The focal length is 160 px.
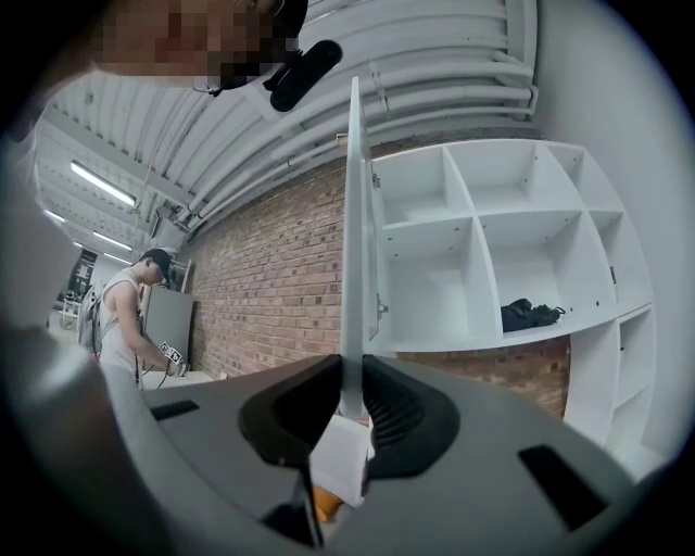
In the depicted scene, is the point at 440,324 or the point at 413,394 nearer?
the point at 413,394

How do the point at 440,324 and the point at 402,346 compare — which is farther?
the point at 440,324

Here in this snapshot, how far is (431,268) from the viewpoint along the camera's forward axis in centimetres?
58.6

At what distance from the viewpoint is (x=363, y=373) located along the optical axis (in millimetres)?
102

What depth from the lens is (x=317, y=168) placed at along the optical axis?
3.969 feet

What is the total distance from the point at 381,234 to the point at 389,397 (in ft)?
1.455

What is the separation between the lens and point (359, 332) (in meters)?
0.108

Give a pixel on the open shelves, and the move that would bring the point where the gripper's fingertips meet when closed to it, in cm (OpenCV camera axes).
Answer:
(478, 251), offset (33.3, -11.6, 25.4)

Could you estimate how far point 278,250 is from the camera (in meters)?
1.081

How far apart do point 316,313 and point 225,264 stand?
122.3 cm

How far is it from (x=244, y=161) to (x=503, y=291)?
2.309m

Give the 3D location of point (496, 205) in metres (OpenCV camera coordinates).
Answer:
(0.619, -0.298, 0.535)

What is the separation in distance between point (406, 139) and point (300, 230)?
100.3cm

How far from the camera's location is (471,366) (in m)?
0.495

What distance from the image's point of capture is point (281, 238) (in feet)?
3.619

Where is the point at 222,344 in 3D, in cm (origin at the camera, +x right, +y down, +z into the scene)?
(-107.1, 57.2, 109.7)

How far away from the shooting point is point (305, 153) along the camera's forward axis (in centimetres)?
107.1

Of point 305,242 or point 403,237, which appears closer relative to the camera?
point 403,237
